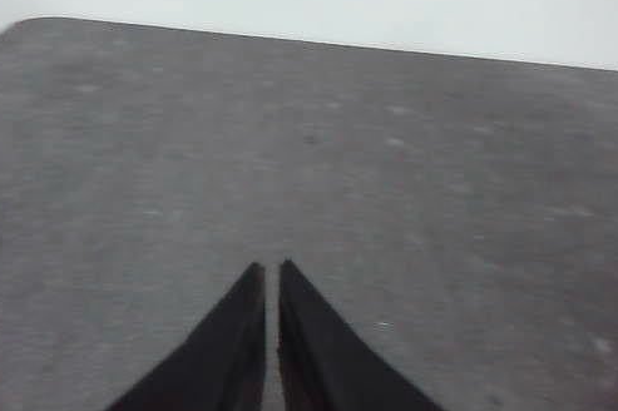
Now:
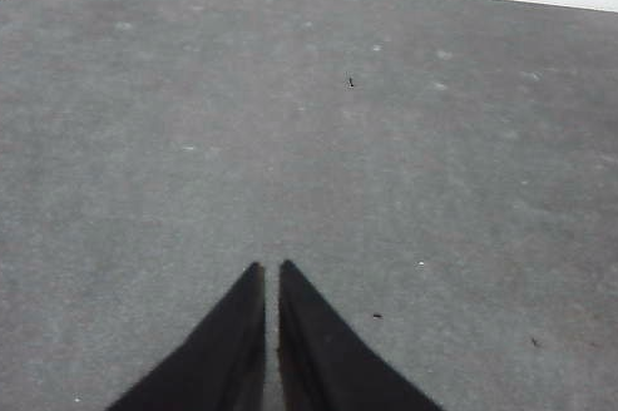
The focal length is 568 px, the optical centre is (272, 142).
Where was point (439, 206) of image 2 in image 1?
[398, 263]
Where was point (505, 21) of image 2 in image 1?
[455, 77]
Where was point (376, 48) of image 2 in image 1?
[334, 105]
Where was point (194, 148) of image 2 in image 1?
[156, 213]
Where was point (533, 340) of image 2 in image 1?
[493, 398]
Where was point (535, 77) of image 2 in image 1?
[485, 131]
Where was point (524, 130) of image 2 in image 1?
[477, 184]
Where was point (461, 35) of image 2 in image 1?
[415, 91]
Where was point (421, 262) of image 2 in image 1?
[382, 322]
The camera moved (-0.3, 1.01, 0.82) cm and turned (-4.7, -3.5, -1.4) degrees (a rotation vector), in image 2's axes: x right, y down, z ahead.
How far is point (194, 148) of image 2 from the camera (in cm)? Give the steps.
Same point in image 1: (156, 213)
Lens distortion: small
Corrected for the turn = (156, 213) rotated by (4.7, 3.5, 1.4) degrees = (191, 163)
Disparity in y = 163 - 148 = 15 px
Pixels from centre = 163 - 142 = 21 px
Depth = (focal length · move down - pixels from centre · move ahead) / disparity = (568 · 1.01 - 21 · 0.82) / 15 = (573.68 - 17.22) / 15 = 556.46 / 15 = 37.1 cm
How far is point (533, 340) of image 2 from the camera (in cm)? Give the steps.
Same point in image 1: (493, 398)
Lens distortion: small
Corrected for the turn = (493, 398) rotated by (4.7, 3.5, 1.4) degrees = (520, 355)
Disparity in y = 355 - 340 = 15 px
Pixels from centre = 355 - 142 = 213 px
Depth = (focal length · move down - pixels from centre · move ahead) / disparity = (568 · 1.01 - 213 · 0.82) / 15 = (573.68 - 174.66) / 15 = 399.02 / 15 = 26.6 cm
